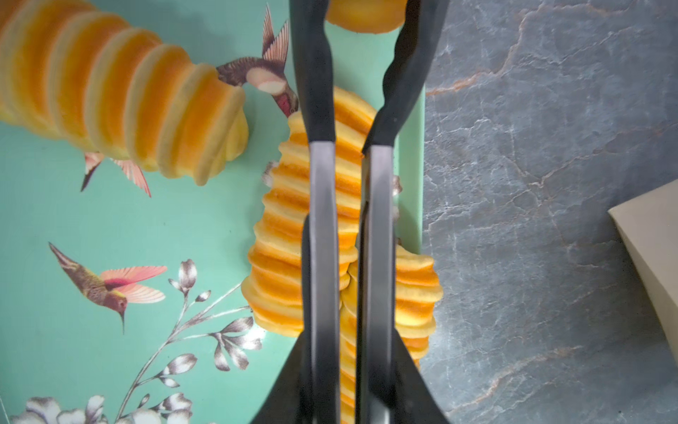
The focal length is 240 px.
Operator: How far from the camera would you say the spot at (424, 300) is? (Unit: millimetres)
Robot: 150 millimetres.
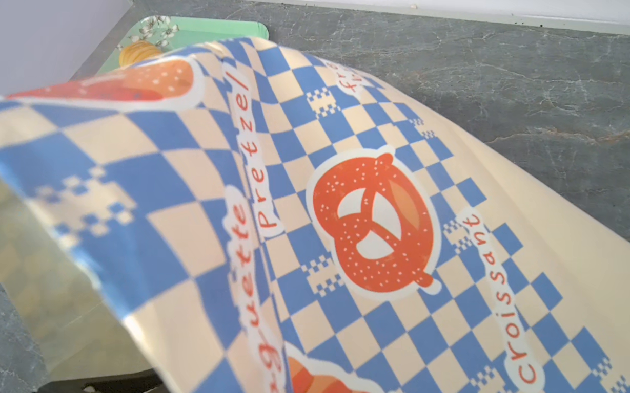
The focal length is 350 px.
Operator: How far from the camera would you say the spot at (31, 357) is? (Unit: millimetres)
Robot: 389 millimetres.
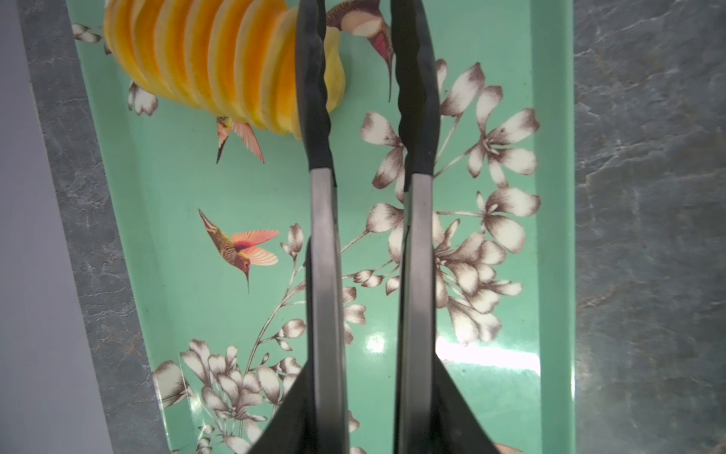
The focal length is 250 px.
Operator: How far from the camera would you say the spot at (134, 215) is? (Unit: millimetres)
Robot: 205 millimetres.
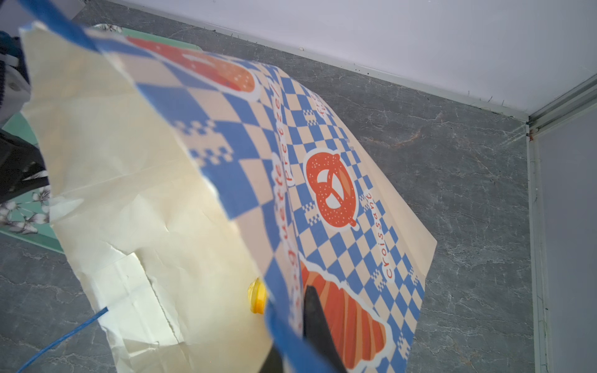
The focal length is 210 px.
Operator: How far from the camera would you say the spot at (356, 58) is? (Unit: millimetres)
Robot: 496 millimetres.
